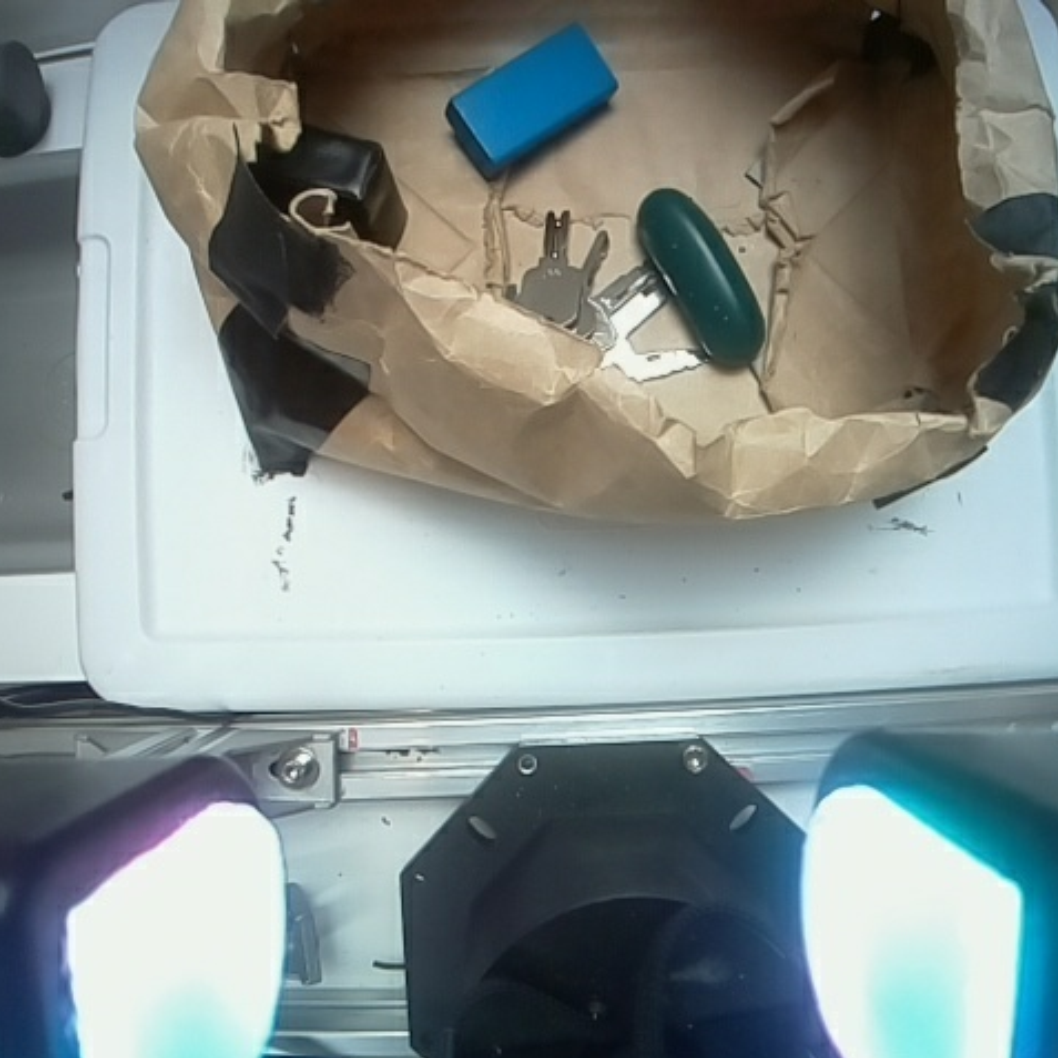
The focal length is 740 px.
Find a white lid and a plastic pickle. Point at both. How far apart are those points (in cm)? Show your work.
White lid: pixel (622, 602), depth ≈ 28.0 cm
Plastic pickle: pixel (704, 271), depth ≈ 26.5 cm
Offset in the image plane ≈ 12.5 cm
Depth offset = 28.0 - 26.5 = 1.5 cm
Straight-line distance = √(offset in the image plane² + depth offset²) = √(12.5² + 1.5²) = 12.6 cm
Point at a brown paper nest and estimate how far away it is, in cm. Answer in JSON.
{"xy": [513, 424], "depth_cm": 18.1}
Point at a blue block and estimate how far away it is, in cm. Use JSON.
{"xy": [529, 100], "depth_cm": 27.0}
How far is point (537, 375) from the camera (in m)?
0.170
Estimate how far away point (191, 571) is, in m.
0.284
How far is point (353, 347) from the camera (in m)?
0.184
